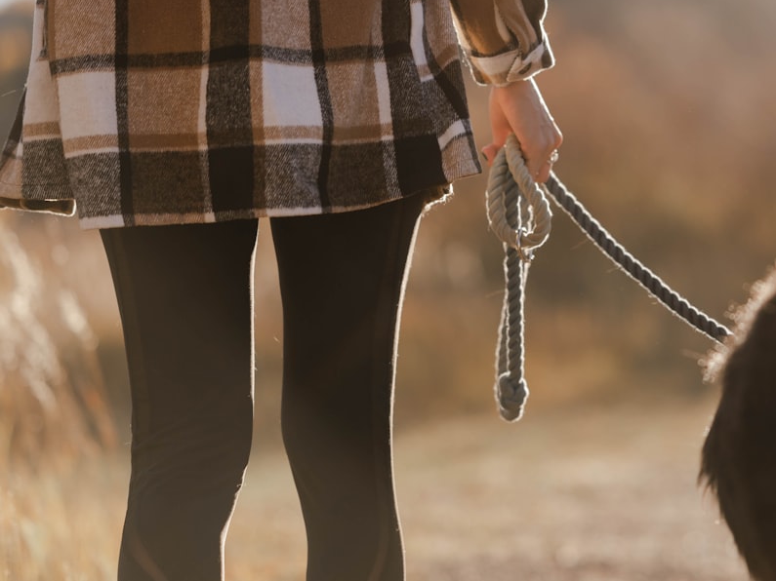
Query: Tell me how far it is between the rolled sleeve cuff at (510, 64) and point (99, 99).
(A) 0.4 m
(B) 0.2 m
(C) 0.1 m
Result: (A)
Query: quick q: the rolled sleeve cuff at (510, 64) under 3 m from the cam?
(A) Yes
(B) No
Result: (A)
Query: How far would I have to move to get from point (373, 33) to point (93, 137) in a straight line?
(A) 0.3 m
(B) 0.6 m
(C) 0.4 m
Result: (A)
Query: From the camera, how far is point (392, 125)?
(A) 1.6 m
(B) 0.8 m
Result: (A)
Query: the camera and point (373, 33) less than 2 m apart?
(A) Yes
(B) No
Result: (A)
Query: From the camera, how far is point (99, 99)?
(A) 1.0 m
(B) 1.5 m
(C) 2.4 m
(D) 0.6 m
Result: (B)
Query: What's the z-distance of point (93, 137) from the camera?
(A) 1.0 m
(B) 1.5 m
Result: (B)
